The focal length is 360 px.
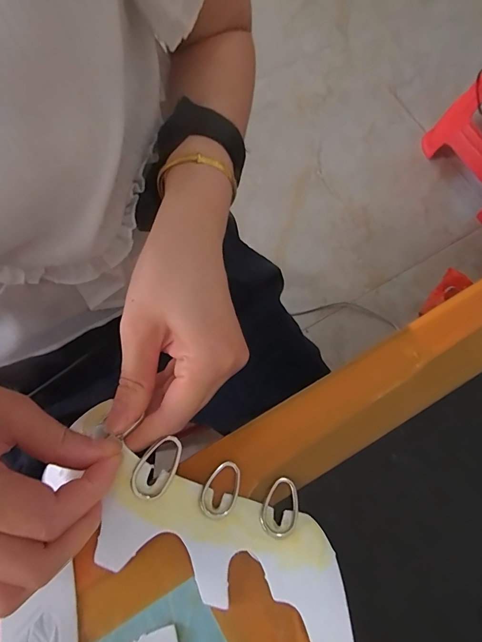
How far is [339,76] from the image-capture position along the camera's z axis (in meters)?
1.14

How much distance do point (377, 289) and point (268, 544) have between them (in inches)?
35.81

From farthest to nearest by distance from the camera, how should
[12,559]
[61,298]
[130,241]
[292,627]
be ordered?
[61,298] → [130,241] → [292,627] → [12,559]

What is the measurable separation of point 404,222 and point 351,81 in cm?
48.7

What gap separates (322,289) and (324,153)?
1.434 feet

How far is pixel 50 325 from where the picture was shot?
341 mm

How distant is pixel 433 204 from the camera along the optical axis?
1.06 metres

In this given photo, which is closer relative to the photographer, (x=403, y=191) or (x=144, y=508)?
(x=144, y=508)

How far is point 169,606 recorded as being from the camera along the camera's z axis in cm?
18.6

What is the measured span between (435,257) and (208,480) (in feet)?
3.42

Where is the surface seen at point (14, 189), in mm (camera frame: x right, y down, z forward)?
(-133, -77, 213)

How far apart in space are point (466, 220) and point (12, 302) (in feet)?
3.78

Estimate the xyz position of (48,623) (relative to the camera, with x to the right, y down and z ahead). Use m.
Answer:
(-0.096, 0.150, 0.181)

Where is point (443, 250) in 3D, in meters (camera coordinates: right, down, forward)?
(0.573, -0.200, 1.029)

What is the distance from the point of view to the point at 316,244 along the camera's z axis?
1044 mm

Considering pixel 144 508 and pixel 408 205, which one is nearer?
pixel 144 508

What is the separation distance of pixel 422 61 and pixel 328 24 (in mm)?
325

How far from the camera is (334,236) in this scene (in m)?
1.03

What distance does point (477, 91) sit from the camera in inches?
35.01

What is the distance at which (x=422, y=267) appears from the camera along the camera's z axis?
103.0 centimetres

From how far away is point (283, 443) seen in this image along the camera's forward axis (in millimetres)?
209

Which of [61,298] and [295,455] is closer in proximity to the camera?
[295,455]

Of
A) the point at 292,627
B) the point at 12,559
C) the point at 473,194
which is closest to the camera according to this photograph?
the point at 12,559
